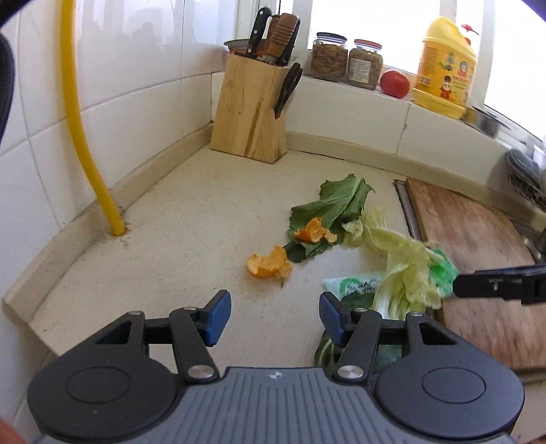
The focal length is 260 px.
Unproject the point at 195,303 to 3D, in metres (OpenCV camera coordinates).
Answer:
(-0.080, 0.068, 0.242)

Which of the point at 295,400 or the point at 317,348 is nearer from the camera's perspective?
the point at 295,400

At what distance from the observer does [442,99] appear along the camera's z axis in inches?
15.57

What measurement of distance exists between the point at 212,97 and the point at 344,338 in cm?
61.0

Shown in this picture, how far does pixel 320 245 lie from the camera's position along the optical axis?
319mm

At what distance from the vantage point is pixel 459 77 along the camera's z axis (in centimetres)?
35.7

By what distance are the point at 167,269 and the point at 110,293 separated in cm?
7.4

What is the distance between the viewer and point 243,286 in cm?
26.5

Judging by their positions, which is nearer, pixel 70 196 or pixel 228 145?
pixel 70 196

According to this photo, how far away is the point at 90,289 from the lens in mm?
233

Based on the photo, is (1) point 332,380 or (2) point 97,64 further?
(2) point 97,64

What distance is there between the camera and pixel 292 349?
21.4 cm

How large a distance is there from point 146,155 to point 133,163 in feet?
0.119

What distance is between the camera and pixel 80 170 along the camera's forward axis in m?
0.252

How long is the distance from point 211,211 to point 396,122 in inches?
17.13

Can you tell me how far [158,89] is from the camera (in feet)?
1.166

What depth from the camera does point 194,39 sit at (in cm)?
38.2

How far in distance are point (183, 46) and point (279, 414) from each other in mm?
542

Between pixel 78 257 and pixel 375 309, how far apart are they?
0.361m

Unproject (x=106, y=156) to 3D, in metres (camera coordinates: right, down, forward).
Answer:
(-0.242, -0.116, 0.296)

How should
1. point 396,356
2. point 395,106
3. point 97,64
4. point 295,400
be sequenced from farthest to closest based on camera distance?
point 395,106 > point 97,64 > point 396,356 > point 295,400

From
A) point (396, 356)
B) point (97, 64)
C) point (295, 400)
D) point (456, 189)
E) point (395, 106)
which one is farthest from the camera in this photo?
point (456, 189)

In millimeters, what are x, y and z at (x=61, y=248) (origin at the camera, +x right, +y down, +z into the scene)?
(-266, 15, 233)
